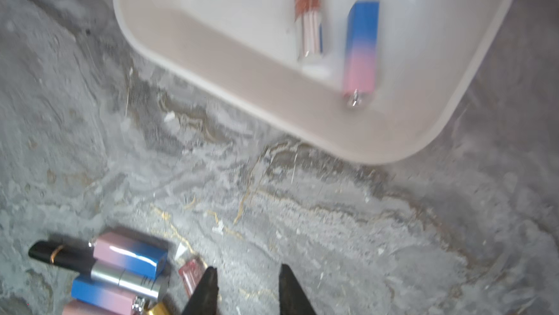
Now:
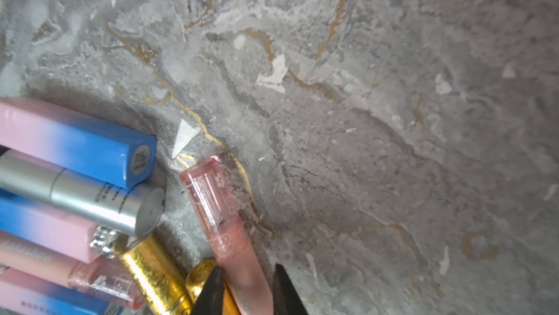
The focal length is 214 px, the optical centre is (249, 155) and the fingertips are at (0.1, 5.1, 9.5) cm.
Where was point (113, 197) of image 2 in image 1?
[148, 282]
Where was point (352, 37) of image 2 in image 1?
[246, 216]
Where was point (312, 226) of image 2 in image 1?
[237, 292]
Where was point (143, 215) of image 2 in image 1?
[161, 290]
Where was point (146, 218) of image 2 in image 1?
[162, 292]
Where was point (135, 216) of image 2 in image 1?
[158, 292]
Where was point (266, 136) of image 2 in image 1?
[216, 252]
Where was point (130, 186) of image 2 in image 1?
[156, 276]
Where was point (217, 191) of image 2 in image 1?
[194, 278]
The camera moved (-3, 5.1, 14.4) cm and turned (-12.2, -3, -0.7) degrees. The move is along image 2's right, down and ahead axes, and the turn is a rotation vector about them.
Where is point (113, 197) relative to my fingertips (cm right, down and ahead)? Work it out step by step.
Match in image 1: (148, 282)
Lens distortion: small
Corrected for the turn = (148, 282) rotated by (12.2, 3, 0.7) degrees = (169, 224)
Shift in x = 169 - 113 = 56 px
Pixels from centre = 169 - 249 = -80 px
Depth = (focal length * move right - pixels from centre * move ahead) / shift = (214 * (-3) - (-80) * 14.4) / 56 = (-642 - (-1152)) / 56 = 510 / 56 = 9.1 cm
Right of the camera ≈ -5.8 cm
Down from the camera ≈ 1.6 cm
From the fingertips = (right, down, depth) - fingertips = (-5.8, 1.6, 9.1) - (0.1, 5.1, 9.5) = (-5.9, -3.5, -0.4) cm
Would the fingertips close on that exact spot? no
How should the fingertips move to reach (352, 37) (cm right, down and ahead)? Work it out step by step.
Match in image 1: (246, 216)
Lens distortion: small, but non-square pixels can throw off triangulation
Depth ≈ 8.0 cm
Right of the camera ≈ 3.8 cm
Down from the camera ≈ -4.1 cm
From the fingertips = (right, down, depth) - fingertips = (3.8, -4.1, 8.0) - (0.1, 5.1, 9.5) = (3.7, -9.2, -1.5) cm
Would the fingertips close on that exact spot? no
